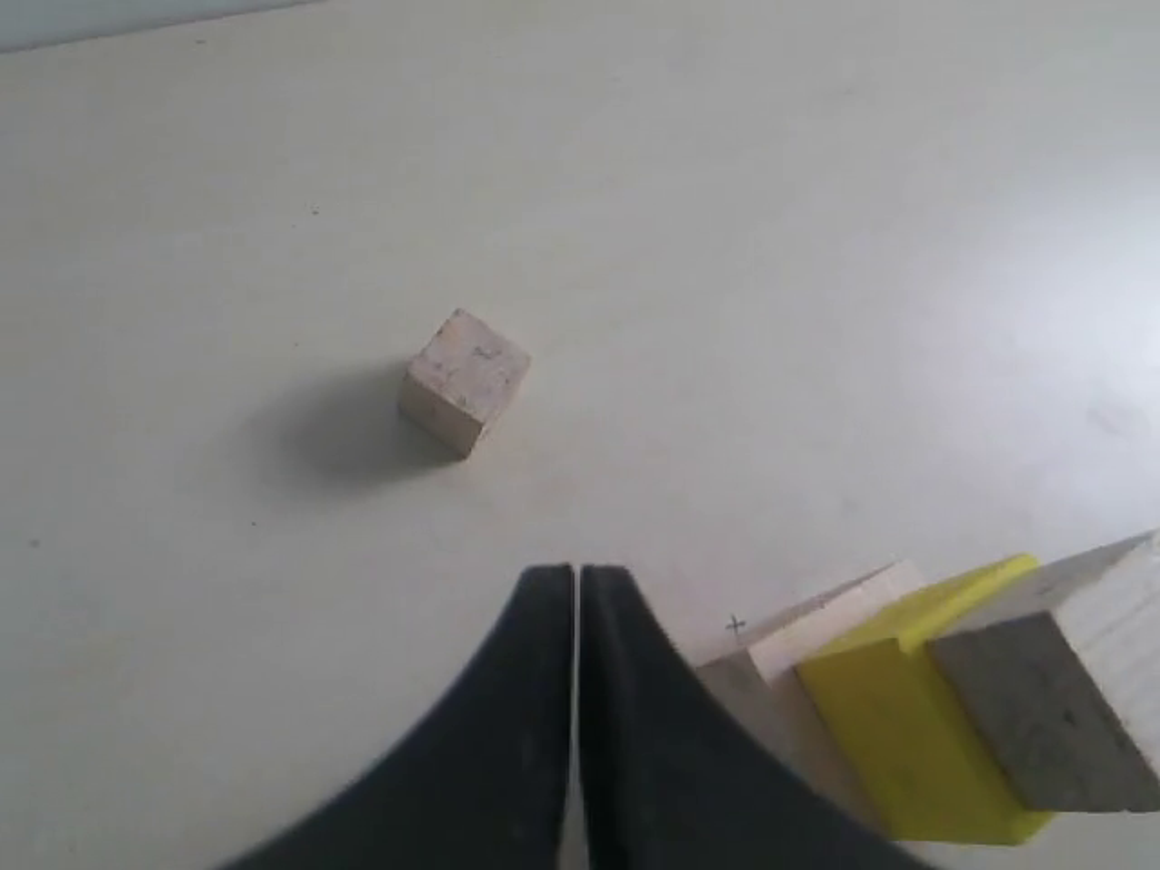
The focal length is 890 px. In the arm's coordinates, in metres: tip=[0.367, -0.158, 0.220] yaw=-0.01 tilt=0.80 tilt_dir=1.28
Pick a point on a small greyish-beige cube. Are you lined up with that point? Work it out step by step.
Small greyish-beige cube: pixel (464, 376)
Where the gripper would land if it went straight down: (404, 724)
Gap right in the image ≈ 0.011 m
Gap up in the image ≈ 0.129 m
Image right, in the arm's axes = (cos(yaw), sin(yaw)) = (cos(-0.01), sin(-0.01)) = (1.000, -0.010)
Image up, in the arm's axes = (-sin(yaw), cos(yaw)) = (0.010, 1.000)
Move = gap right · image right + gap up · image up = 0.011 · (1.000, -0.010) + 0.129 · (0.010, 1.000) = (0.012, 0.129) m
Target = tip + move = (0.367, -0.158) + (0.012, 0.129) = (0.379, -0.029) m
Distance to move = √(0.012² + 0.129²) = 0.130 m
Lined up (within 0.02 m)? 0.130 ≥ 0.02, so no
